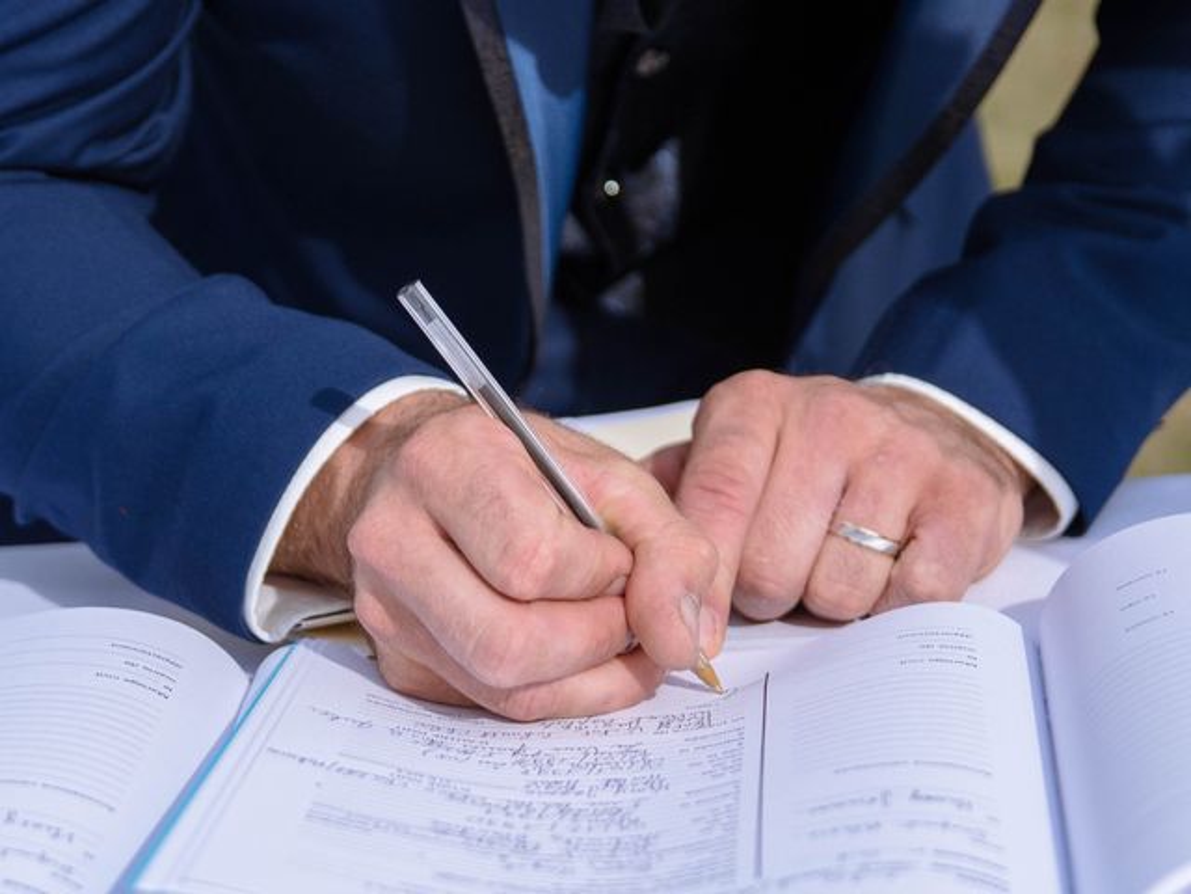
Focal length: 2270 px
Q: What's the range from the camera to the silver pen at x=508, y=418?
A: 60.2 cm
Q: Quick one: the surface at x=436, y=475 or the surface at x=71, y=269, which is farther out from the camera?
A: the surface at x=71, y=269
Q: What depth would a depth sensor at the camera report for the shirt cuff at x=291, y=593?
A: 66.2 cm
Q: From this vantage point, how far off is the surface at x=903, y=503?
A: 67.5 cm
Q: What's the 3D distance the shirt cuff at x=291, y=593 to the silver pen at x=508, y=418?
A: 10.2 cm
Q: i need the depth for the surface at x=58, y=280
A: 70.2 cm
Q: Now find how far the surface at x=903, y=503 is from the surface at x=436, y=475.
A: 15.7 cm
